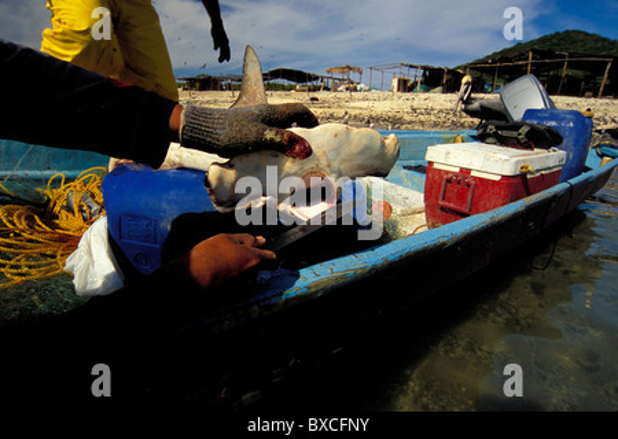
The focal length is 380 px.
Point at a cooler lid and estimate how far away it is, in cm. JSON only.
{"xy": [495, 158], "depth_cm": 133.8}
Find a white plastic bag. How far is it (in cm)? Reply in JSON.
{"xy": [95, 262], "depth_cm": 91.2}
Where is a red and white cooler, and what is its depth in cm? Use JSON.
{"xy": [484, 177], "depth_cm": 139.7}
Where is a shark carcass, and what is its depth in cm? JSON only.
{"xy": [316, 168], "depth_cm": 72.9}
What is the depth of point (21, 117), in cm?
56.4
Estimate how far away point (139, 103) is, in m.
0.617
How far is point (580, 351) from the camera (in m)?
1.126
